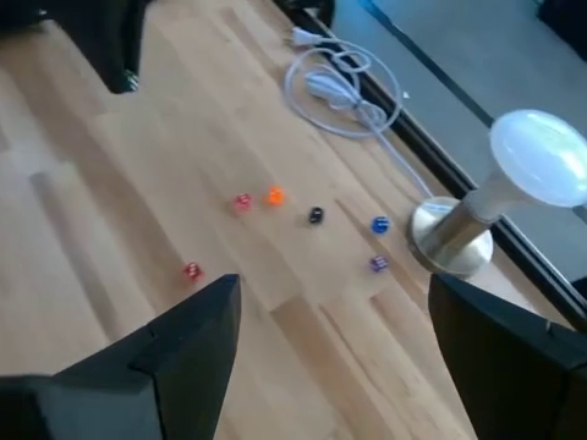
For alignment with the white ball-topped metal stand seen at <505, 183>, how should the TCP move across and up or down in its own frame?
It's 155 mm to the right and 31 mm down in the gripper's frame.
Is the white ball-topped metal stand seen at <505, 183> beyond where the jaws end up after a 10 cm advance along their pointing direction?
yes
